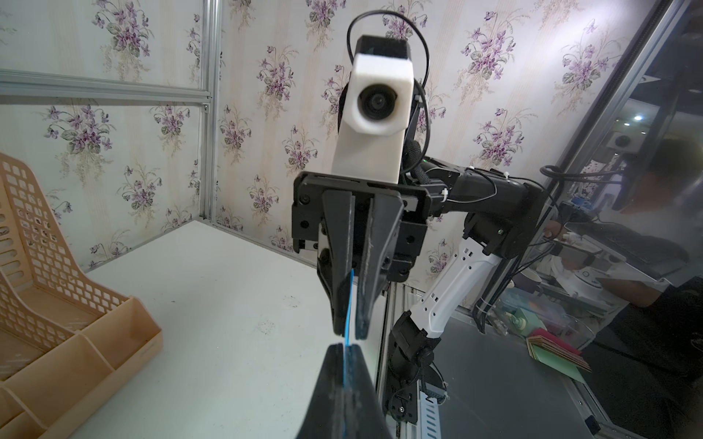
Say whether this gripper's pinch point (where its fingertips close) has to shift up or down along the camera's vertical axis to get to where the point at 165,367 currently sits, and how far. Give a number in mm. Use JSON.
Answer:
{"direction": "down", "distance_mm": 210}

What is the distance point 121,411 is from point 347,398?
53.2cm

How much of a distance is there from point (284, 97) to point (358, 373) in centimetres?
81.8

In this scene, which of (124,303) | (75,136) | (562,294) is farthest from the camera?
(562,294)

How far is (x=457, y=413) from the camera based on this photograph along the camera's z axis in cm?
52.6

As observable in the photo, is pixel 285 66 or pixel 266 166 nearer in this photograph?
pixel 285 66

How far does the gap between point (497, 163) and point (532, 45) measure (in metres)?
0.264

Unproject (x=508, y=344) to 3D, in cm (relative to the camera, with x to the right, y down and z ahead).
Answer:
(49.3, 36.7, 75.2)

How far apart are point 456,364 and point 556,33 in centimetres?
78.4

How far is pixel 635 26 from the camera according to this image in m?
0.527

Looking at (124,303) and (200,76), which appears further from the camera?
(200,76)

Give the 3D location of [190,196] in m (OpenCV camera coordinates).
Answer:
(-0.549, -0.065, 0.866)

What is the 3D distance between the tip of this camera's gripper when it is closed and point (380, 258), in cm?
5.9

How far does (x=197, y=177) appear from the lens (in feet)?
2.858

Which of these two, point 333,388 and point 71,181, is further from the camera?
point 71,181

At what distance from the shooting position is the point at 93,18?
1.609ft

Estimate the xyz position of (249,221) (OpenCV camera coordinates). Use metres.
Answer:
(-0.372, 0.017, 0.941)

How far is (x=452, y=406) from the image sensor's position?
53.6cm

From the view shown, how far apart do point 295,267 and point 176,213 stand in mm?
440

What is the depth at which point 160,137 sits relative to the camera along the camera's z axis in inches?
27.39

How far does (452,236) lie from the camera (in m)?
0.780

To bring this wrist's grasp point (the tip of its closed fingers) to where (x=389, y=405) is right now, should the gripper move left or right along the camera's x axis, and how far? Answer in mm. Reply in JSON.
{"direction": "right", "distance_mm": 85}

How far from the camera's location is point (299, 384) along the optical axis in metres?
0.491

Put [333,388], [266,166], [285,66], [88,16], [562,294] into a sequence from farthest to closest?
[562,294] > [266,166] > [285,66] > [88,16] > [333,388]

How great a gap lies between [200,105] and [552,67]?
0.980 metres

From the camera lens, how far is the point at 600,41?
54.8 centimetres

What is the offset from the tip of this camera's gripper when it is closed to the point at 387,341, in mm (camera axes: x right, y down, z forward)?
(105, 254, 544)
